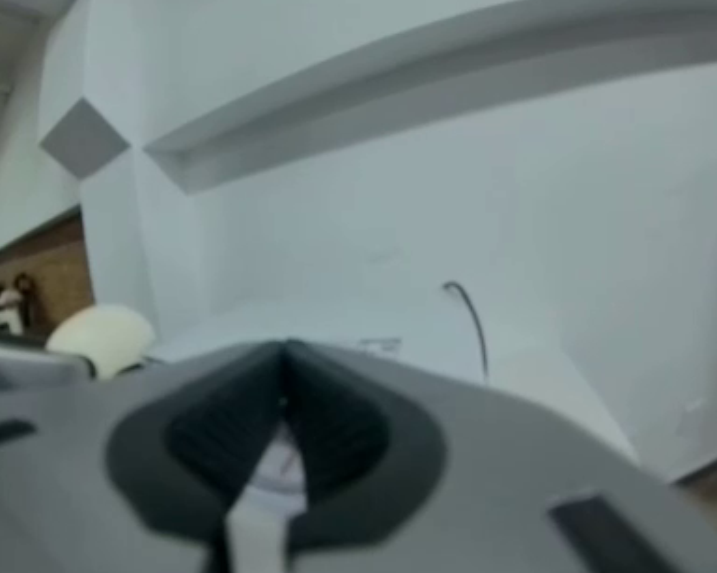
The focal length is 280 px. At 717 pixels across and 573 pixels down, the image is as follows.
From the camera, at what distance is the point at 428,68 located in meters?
0.546

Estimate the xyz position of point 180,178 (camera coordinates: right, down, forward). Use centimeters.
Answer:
(-57.4, -33.4, 74.2)

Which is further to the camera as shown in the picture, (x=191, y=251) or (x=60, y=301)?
(x=60, y=301)

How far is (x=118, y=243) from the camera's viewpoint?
65.7 cm

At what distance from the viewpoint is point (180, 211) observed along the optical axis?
748 mm

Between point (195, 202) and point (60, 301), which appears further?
point (60, 301)

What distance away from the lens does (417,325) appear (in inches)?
14.31

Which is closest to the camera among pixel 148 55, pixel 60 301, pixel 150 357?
pixel 150 357

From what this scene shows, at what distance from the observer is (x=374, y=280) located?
712 millimetres

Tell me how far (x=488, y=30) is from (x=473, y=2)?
11.4cm

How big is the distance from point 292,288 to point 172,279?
14.33 inches

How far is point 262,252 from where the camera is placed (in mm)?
759

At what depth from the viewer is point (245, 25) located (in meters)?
0.432

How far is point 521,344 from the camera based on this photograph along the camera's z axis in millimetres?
677

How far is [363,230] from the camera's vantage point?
2.245ft

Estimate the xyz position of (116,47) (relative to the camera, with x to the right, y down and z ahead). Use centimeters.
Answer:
(-71.0, -70.0, 43.6)

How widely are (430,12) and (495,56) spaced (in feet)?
0.748

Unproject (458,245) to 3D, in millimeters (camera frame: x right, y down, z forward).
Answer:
(228, -86, 650)

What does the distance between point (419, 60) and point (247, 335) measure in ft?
2.268

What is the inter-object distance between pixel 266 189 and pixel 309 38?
1.338 feet

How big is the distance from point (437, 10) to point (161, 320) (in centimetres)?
99.7

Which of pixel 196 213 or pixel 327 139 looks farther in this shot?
pixel 196 213

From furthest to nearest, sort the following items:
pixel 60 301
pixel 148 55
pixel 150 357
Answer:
pixel 60 301 > pixel 148 55 > pixel 150 357
